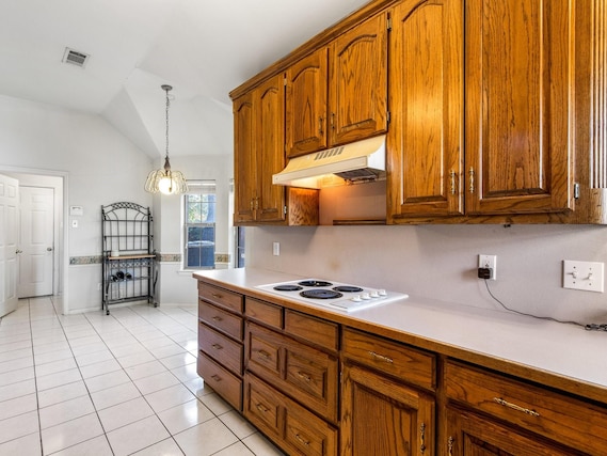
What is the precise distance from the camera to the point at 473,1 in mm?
1339

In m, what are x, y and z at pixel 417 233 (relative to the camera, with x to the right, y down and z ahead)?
(0.65, 0.03, 1.86)

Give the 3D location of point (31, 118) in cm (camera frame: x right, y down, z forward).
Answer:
(-383, -154, 429)

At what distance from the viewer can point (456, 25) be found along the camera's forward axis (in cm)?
139

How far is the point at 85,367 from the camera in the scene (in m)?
2.92

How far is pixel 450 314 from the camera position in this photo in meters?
1.47

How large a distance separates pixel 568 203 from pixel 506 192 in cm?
19

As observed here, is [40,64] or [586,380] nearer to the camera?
[586,380]

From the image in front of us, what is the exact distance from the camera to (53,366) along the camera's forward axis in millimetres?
2921

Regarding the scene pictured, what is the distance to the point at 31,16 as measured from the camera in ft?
8.20

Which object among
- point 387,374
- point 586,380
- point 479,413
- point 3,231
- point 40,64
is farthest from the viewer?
point 3,231

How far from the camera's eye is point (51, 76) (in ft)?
11.7

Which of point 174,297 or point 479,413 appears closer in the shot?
point 479,413

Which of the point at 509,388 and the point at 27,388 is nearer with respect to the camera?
the point at 509,388

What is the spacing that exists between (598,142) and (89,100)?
210 inches

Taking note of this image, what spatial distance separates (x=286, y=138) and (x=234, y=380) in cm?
174

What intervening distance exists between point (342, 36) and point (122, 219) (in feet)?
15.4

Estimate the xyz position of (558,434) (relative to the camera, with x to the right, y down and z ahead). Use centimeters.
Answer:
(69, 56, 90)

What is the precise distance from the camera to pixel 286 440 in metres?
1.76

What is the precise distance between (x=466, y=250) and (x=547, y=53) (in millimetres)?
885

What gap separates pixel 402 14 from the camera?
5.16 ft

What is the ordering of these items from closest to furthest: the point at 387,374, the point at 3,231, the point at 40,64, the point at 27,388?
the point at 387,374 < the point at 27,388 < the point at 40,64 < the point at 3,231

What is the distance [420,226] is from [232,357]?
152 cm
